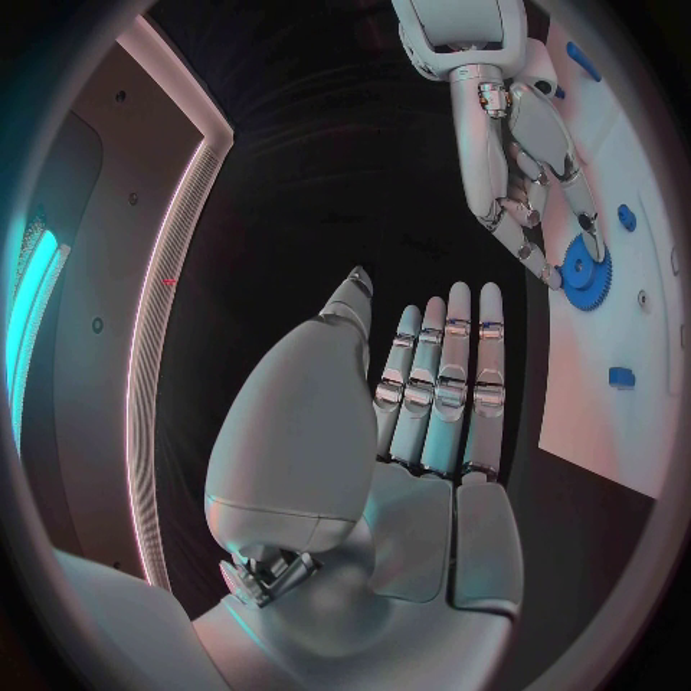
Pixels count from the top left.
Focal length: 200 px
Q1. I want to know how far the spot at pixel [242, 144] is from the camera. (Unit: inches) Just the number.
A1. 39.1

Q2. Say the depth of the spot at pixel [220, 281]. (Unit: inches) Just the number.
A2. 32.2

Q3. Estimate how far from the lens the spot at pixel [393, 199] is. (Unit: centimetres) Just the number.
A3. 62.9

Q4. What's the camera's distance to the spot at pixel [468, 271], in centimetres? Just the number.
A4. 52.9

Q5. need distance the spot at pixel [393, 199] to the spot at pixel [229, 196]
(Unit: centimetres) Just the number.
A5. 96.8

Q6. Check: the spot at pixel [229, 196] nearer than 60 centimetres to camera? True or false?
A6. False

